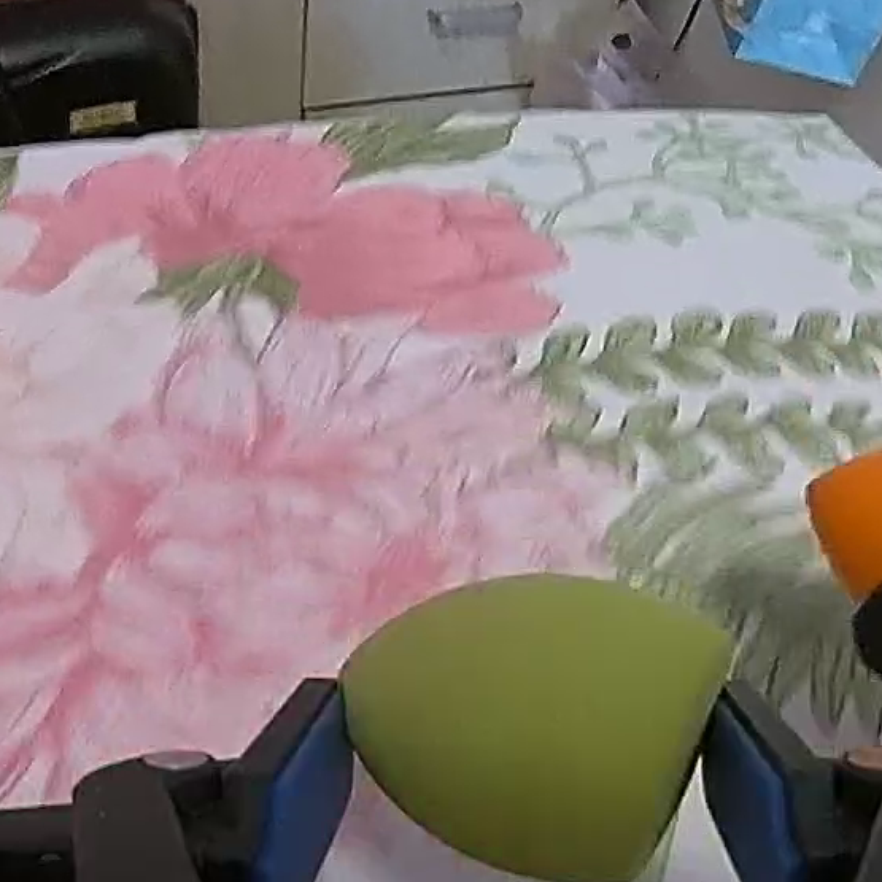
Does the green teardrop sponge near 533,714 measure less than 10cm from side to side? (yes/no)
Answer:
yes
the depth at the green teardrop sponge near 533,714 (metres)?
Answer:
0.135
